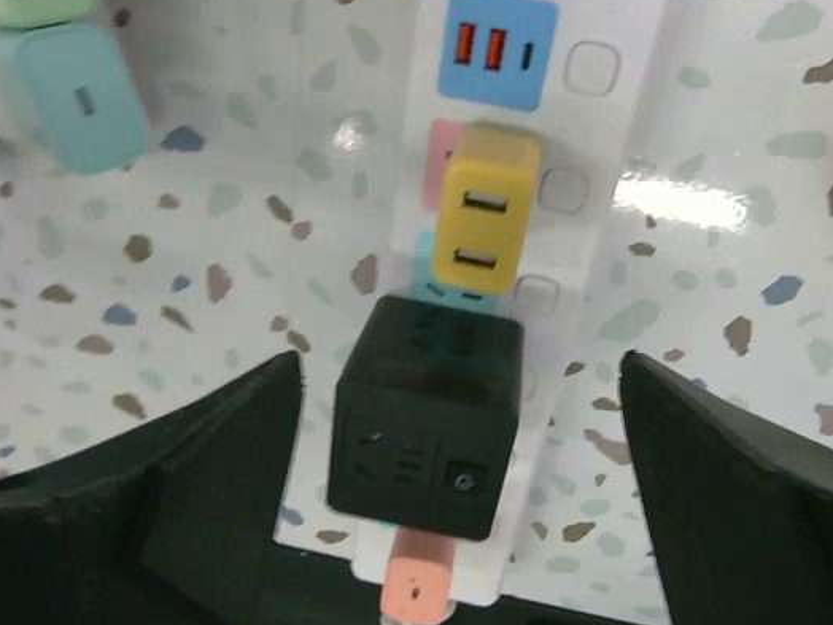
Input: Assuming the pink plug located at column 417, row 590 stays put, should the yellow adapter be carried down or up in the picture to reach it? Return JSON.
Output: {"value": "down"}
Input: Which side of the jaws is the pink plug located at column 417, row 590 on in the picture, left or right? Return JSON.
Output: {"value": "left"}
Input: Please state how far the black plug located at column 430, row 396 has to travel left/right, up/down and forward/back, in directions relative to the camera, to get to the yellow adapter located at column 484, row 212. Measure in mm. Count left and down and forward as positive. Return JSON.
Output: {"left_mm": -16, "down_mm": -55, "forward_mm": -18}
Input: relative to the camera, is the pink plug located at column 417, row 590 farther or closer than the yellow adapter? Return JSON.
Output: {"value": "farther"}
